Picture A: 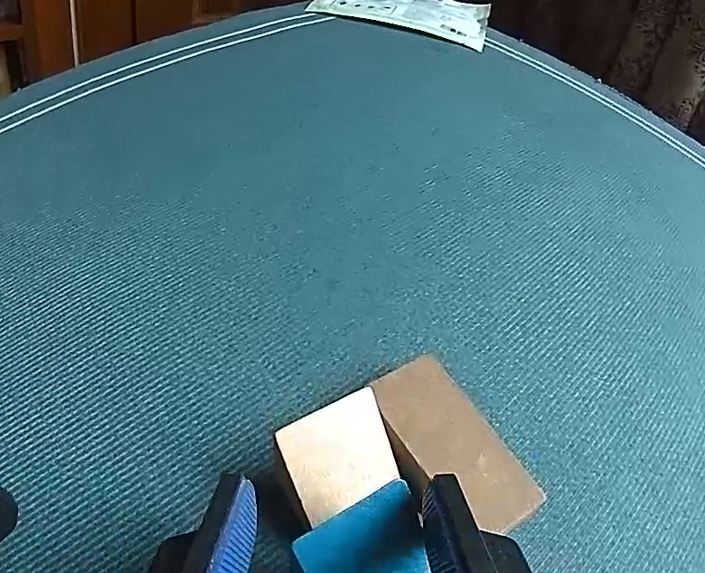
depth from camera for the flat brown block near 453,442 The flat brown block near 453,442 sits about 0.153 m away.
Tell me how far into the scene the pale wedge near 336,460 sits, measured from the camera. Approximately 0.139 m.
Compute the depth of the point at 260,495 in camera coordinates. It's roughly 0.148 m from the lens.
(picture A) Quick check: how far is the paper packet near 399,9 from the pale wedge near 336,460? I'd say 0.411 m.
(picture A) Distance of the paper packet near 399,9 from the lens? 0.433 m from the camera.
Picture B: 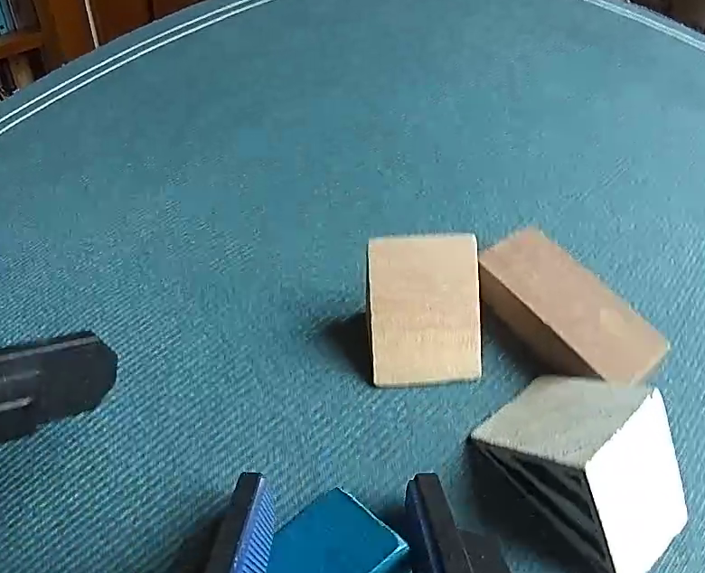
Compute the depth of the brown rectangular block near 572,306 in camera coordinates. It's roughly 0.148 m from the lens.
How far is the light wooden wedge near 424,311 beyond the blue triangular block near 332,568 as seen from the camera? The light wooden wedge near 424,311 is farther by 0.046 m.
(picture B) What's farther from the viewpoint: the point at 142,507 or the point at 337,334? The point at 337,334 lies farther out.
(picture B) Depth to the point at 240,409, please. It's 0.143 m away.
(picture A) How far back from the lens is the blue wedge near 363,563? Approximately 0.110 m.
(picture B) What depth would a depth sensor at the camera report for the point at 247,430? Approximately 0.139 m.
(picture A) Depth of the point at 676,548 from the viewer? It's about 0.148 m away.
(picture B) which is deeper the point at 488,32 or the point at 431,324 The point at 488,32 is farther.
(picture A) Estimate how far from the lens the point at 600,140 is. The camera is 0.332 m from the point at 600,140.
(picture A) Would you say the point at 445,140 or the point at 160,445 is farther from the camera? The more distant is the point at 445,140.
